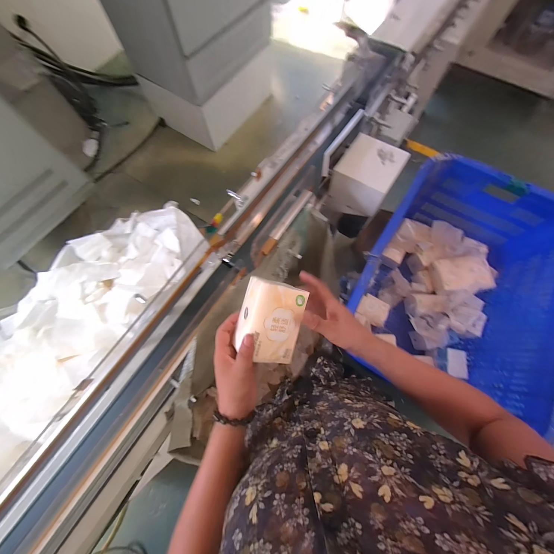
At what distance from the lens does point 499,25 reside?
168.5 cm

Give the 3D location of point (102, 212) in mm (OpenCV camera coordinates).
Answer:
(-1234, -454, 1658)

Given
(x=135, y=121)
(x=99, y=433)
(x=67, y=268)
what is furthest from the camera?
(x=135, y=121)

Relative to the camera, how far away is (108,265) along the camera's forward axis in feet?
3.167

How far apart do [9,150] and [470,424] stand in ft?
5.898

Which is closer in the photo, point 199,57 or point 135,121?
point 199,57

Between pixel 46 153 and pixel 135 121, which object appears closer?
pixel 46 153

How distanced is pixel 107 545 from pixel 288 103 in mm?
3087

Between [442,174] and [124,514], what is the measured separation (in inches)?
78.21

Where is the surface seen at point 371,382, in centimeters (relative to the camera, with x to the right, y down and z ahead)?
(19.6, 21.9, 48.7)

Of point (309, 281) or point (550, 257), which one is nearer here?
point (309, 281)

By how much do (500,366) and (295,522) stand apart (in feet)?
2.451

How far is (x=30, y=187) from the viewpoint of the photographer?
1.141 m

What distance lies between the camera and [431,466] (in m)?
0.212

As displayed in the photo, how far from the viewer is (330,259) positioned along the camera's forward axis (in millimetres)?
679

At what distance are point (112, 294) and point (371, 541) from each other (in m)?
1.034

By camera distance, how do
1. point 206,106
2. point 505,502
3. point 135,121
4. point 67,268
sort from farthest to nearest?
point 135,121
point 206,106
point 67,268
point 505,502

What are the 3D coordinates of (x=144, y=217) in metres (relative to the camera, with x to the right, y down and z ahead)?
(-0.623, -0.281, 1.103)

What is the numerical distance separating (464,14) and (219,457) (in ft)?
5.909

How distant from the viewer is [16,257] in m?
1.321

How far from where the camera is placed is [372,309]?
87.3 cm

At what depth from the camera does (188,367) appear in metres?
0.469

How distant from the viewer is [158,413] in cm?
53.9
